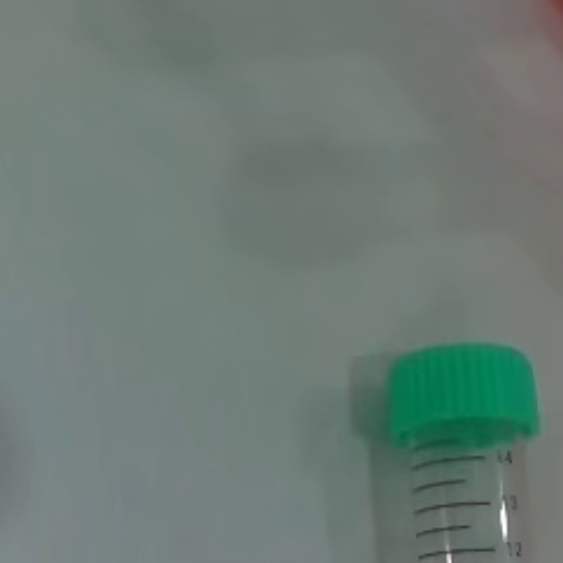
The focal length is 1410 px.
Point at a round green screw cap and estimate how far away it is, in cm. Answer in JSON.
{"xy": [452, 392], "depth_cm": 18.1}
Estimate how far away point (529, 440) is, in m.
0.200
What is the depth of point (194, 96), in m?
0.204
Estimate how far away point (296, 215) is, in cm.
20.2
